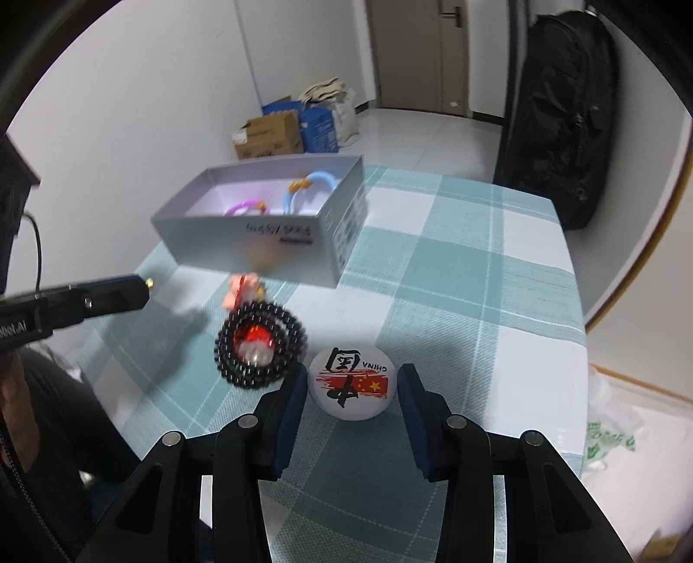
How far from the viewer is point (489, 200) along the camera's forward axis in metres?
0.24

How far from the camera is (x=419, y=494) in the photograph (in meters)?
0.10

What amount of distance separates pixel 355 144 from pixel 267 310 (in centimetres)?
157.4

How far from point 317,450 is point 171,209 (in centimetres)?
24.8

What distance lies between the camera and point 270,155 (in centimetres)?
96.9

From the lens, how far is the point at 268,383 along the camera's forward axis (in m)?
0.14

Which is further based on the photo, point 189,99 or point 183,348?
point 189,99

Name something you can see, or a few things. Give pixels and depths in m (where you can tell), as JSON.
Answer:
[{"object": "white badge", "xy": [352, 383], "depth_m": 0.114}, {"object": "bench", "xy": [477, 303], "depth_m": 0.168}, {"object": "black bead bracelet", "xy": [260, 344]}, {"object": "grey box", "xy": [260, 243], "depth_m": 0.174}]

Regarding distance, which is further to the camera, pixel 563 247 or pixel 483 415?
pixel 563 247

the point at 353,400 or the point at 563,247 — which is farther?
the point at 563,247

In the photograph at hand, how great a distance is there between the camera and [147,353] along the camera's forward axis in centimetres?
17.1

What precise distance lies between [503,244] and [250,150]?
1109 millimetres

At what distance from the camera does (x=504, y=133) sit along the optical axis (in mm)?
694

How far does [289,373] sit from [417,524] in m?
0.10

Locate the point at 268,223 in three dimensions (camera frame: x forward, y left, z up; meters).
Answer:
(0.157, 0.053, 0.048)

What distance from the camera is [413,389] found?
0.313 feet

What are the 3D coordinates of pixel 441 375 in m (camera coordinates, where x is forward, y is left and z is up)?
(0.142, -0.050, -0.042)

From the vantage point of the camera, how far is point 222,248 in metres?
0.19
